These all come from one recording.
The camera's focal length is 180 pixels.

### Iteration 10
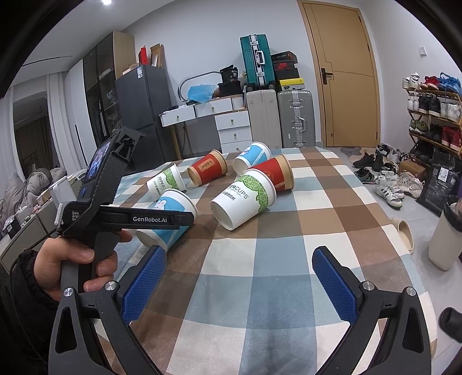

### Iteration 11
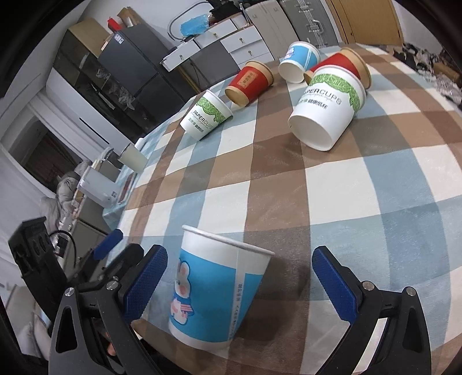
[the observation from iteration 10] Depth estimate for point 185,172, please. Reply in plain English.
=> Point 185,172 sits 55.0 cm from the camera.
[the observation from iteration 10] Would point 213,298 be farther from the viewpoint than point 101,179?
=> Yep
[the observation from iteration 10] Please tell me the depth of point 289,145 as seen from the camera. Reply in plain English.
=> The distance from the camera to point 289,145 is 193.7 cm.
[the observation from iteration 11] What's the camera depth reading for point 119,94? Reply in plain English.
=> Point 119,94 lies at roughly 178.2 cm from the camera.
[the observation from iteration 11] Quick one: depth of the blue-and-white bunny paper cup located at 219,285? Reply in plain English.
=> The blue-and-white bunny paper cup located at 219,285 has a depth from the camera of 10.1 cm.
